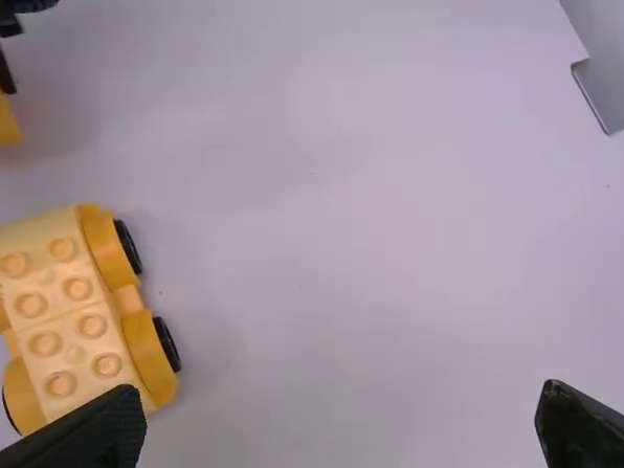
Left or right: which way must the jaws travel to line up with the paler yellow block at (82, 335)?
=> left
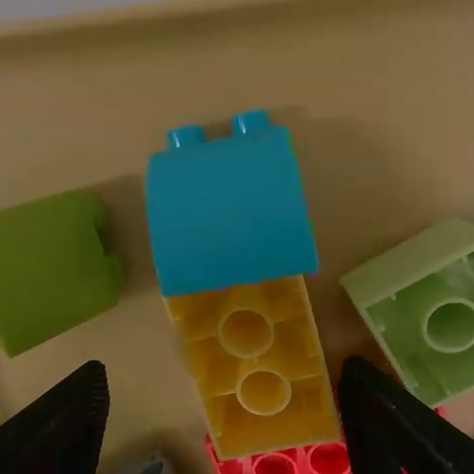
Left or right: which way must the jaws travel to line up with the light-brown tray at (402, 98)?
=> right
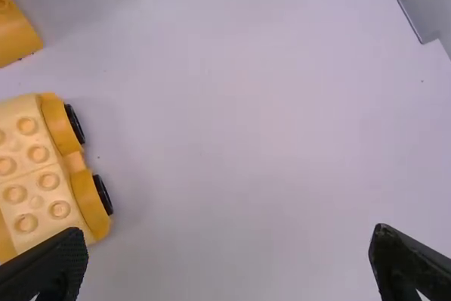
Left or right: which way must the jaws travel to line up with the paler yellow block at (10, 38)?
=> left
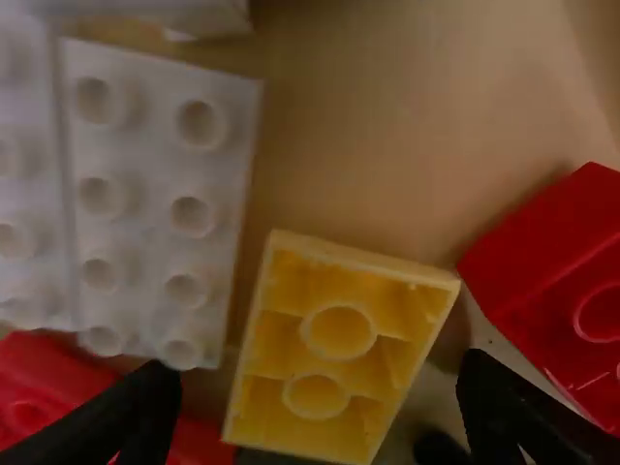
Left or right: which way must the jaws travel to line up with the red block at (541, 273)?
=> right
